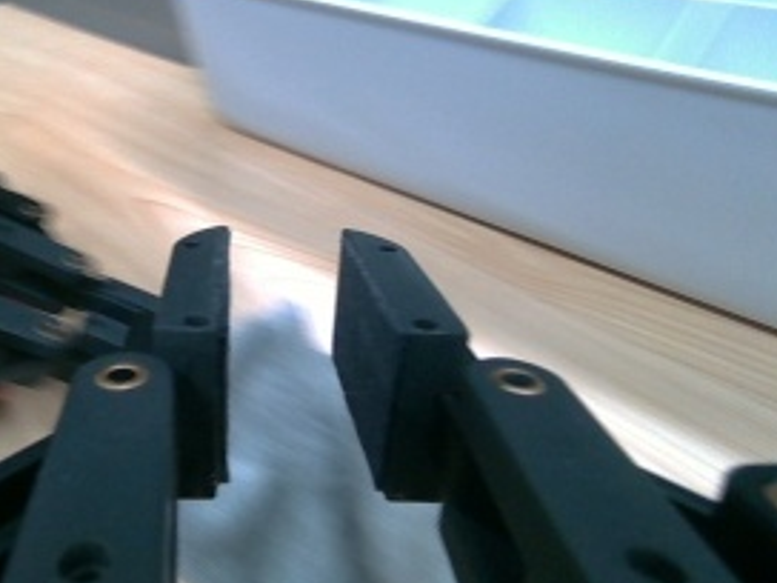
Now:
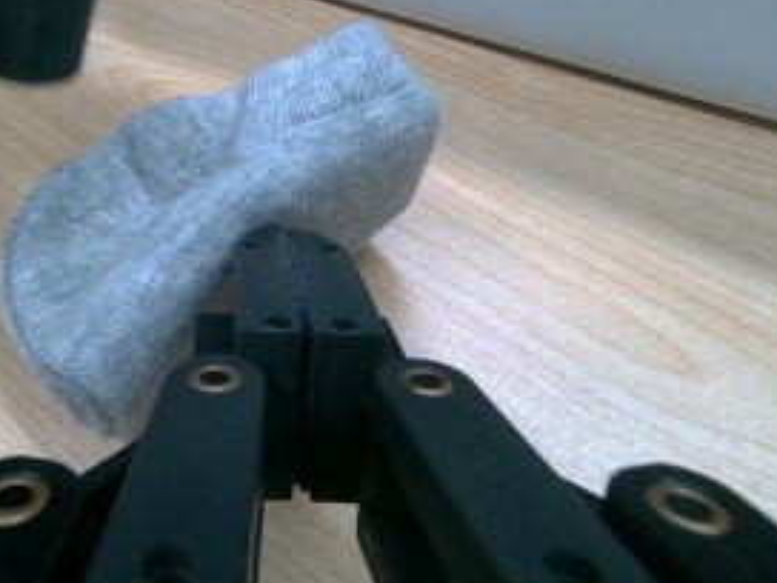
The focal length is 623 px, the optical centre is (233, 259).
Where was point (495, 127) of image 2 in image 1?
[497, 300]
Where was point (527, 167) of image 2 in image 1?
[522, 337]
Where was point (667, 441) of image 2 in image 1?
hidden
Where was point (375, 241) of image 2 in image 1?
hidden
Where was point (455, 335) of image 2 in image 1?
hidden
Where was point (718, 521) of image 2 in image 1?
on the gripper
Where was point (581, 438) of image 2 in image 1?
hidden
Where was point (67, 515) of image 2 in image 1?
on the gripper
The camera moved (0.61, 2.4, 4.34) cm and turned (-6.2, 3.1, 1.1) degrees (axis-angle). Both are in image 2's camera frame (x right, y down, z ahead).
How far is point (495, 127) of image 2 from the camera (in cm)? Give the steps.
Match in image 1: (497, 300)
Lens distortion: small
With the camera's turn undone = (497, 300) rotated by (6.2, -3.1, -1.1) degrees = (458, 228)
Parallax in y = 228 − 127 = 101 px
Pixels from centre = 228 − 259 = -31 px
Depth = (focal length × move down − pixels from centre × move ahead) ÷ parallax = (623 × 2.4 − (-31) × 4.34) ÷ 101 = (1495.2 − (-134.54)) ÷ 101 = 1629.74 ÷ 101 = 16.1 cm
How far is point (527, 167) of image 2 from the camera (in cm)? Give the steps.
Match in image 1: (522, 337)
Lens distortion: small
With the camera's turn undone = (522, 337) rotated by (6.2, -3.1, -1.1) degrees = (481, 263)
Parallax in y = 263 − 167 = 96 px
Pixels from centre = 263 − 259 = 4 px
Depth = (focal length × move down − pixels from centre × move ahead) ÷ parallax = (623 × 2.4 − 4 × 4.34) ÷ 96 = (1495.2 − 17.36) ÷ 96 = 1477.84 ÷ 96 = 15.4 cm
